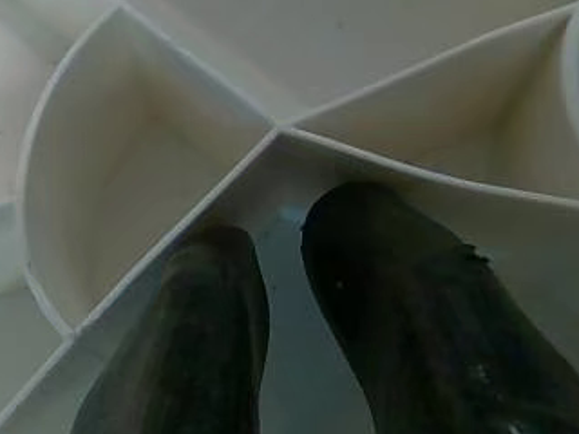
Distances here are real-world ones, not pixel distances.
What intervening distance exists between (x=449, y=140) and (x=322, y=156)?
2.5cm

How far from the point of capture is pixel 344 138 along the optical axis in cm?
10.3

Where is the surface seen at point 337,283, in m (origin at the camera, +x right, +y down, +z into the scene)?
(0.006, 0.008, 0.089)

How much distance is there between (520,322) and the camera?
7.0cm

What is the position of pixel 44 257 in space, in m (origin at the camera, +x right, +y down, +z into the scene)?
(-0.033, 0.006, 0.100)

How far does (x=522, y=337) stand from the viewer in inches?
2.68

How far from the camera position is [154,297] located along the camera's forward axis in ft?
0.262

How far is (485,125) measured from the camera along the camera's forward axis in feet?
0.354

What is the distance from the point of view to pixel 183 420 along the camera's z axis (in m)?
0.062

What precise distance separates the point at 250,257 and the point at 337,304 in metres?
0.012

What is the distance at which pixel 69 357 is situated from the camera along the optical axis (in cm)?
8.9

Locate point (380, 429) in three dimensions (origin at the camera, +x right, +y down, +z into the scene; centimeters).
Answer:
(0.9, 2.2, 8.0)

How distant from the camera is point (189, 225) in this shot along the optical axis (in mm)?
91

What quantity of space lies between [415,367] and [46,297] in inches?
1.95

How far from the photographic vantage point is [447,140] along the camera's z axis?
108mm

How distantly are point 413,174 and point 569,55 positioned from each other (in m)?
0.027
